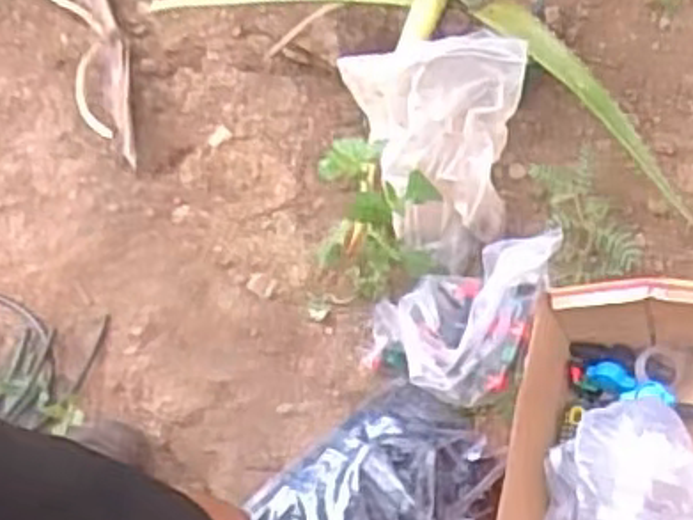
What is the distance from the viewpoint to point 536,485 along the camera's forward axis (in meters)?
0.82

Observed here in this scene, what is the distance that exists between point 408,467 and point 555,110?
18.29 inches

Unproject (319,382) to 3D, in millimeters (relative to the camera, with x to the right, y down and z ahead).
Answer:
(-17, 114, 941)

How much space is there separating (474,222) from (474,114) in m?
0.11

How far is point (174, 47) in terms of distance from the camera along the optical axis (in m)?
1.24

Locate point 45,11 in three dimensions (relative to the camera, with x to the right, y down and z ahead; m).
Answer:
(-0.343, -0.295, 1.350)

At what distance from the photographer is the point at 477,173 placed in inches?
38.10

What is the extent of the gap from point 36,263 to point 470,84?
0.47 metres

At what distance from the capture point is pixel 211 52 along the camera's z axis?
1.24 m

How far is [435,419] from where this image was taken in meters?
0.82

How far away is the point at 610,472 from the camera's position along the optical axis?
587mm

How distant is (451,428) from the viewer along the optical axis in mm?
805

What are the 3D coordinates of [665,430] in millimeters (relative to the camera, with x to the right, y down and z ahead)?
(208, 111, 619)

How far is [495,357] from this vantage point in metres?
0.88

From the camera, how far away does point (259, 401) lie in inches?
37.21
